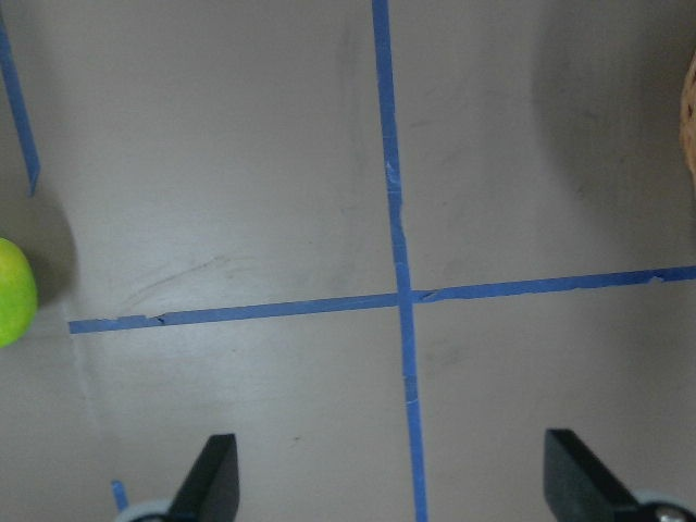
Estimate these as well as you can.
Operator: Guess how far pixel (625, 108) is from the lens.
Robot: roughly 0.32 meters
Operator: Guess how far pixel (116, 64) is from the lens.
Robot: roughly 0.32 meters
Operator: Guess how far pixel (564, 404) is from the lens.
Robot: roughly 0.38 meters
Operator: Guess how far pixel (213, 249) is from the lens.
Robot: roughly 0.36 meters
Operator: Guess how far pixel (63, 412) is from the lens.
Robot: roughly 0.40 meters
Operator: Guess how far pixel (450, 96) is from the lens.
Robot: roughly 0.32 meters
